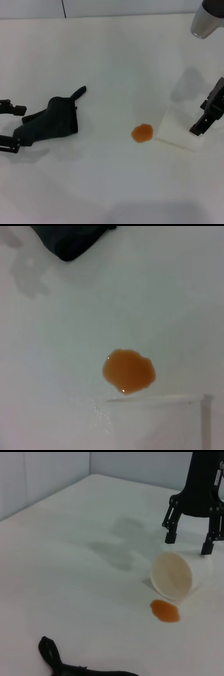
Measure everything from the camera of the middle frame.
### Estimate how far the blotch @ (128, 370) lies from the rag @ (73, 239) in the physical scene. Answer in millimeters.
The distance from the rag @ (73, 239) to the blotch @ (128, 370) is 143mm.

### The blotch @ (128, 370) — how wide is it in reality? Answer in millimeters.
In reality, the blotch @ (128, 370) is 47mm wide.

